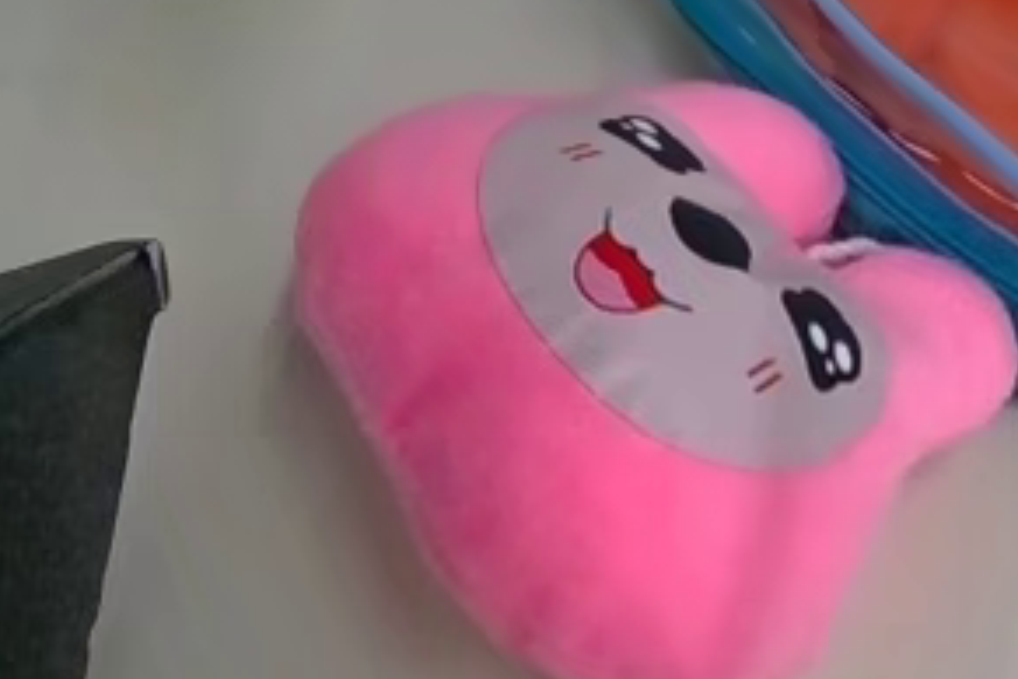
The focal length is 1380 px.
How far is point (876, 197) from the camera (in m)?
0.224
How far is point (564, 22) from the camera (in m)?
0.265
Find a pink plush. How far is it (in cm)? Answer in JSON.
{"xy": [648, 418], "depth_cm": 16.3}
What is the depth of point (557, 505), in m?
0.160
